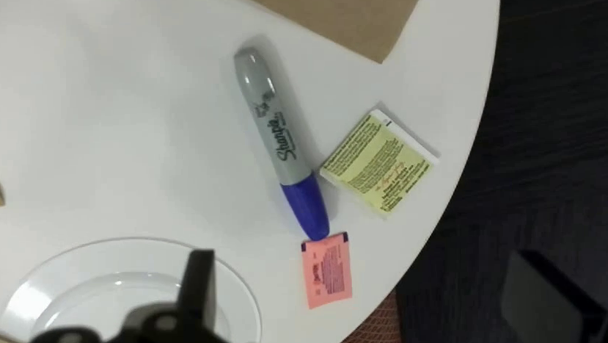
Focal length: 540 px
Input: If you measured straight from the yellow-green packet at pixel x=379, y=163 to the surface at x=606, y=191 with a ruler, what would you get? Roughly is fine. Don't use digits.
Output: One hundred thirty-six centimetres.
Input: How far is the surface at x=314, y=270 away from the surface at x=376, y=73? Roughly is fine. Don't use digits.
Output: Fifteen centimetres.
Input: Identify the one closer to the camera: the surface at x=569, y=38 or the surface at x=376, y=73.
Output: The surface at x=376, y=73.
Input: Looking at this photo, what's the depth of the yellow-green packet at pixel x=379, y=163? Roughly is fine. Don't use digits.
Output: Thirty-eight centimetres.
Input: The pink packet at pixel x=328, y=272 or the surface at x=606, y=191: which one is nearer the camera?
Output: The pink packet at pixel x=328, y=272.
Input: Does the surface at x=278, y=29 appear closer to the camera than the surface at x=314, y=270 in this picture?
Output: Yes.
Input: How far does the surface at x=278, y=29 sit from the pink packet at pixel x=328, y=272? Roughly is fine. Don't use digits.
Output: Nineteen centimetres.
